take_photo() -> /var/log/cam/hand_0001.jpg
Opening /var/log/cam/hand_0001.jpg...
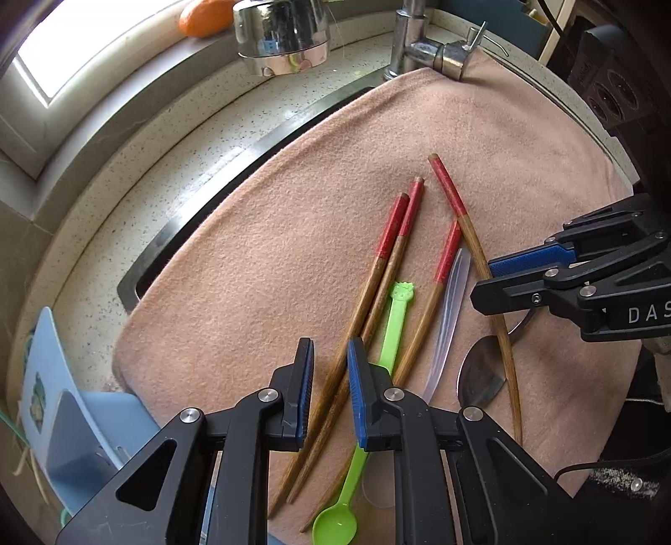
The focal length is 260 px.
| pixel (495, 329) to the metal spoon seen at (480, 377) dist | 3cm |
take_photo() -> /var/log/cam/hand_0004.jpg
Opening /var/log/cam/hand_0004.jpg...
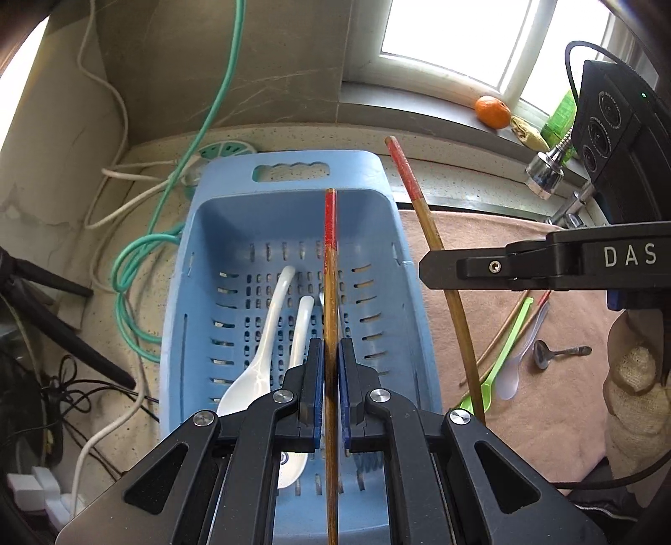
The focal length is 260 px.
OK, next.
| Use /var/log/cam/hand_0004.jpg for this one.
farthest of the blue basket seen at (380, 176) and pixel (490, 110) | pixel (490, 110) |
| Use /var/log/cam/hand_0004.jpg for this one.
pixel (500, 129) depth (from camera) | 35cm |
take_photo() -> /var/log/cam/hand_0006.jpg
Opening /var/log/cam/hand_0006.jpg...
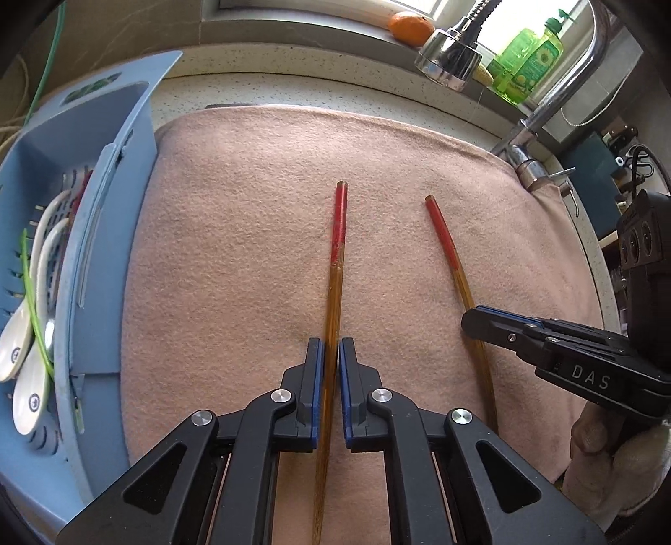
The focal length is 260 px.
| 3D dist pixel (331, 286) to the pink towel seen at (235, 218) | 7cm |
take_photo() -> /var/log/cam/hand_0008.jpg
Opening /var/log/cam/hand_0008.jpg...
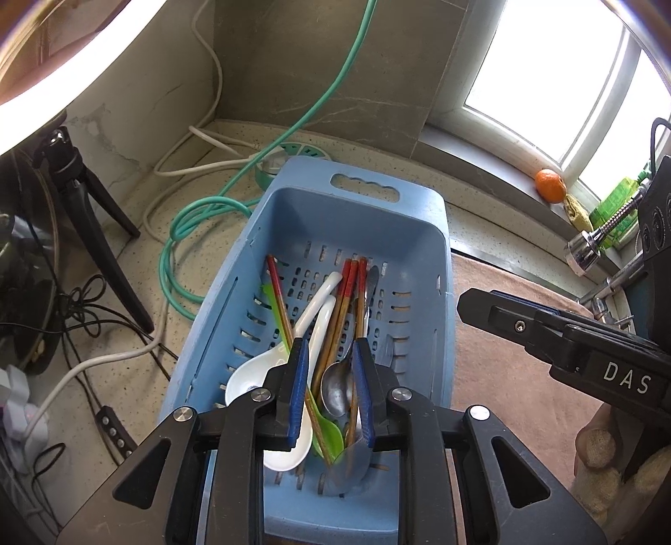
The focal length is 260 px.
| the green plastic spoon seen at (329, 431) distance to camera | 18cm |
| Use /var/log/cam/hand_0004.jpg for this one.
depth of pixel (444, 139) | 36cm |
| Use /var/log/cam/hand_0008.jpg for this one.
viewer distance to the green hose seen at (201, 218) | 25cm |
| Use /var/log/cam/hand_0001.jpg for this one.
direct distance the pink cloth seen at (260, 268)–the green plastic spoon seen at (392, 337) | 8cm |
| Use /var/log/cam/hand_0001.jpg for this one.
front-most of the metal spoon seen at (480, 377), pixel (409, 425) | pixel (409, 425) |
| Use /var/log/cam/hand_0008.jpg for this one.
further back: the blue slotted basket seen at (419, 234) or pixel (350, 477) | the blue slotted basket seen at (419, 234) |
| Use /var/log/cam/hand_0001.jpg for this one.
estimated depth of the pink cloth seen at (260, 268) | 14cm |
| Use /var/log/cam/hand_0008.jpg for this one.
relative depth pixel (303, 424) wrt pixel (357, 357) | 7cm |
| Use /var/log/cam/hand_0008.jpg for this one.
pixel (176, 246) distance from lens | 27cm |
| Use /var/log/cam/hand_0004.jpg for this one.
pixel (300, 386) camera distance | 8cm |
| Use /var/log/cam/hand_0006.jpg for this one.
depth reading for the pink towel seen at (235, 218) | 14cm |
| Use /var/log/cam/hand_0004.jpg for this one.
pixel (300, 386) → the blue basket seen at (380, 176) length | 20cm |
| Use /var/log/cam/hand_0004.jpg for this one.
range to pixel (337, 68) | 26cm |
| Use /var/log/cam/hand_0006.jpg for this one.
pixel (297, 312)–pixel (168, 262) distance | 8cm |
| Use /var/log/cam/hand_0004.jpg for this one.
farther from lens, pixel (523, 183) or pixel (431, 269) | pixel (523, 183) |
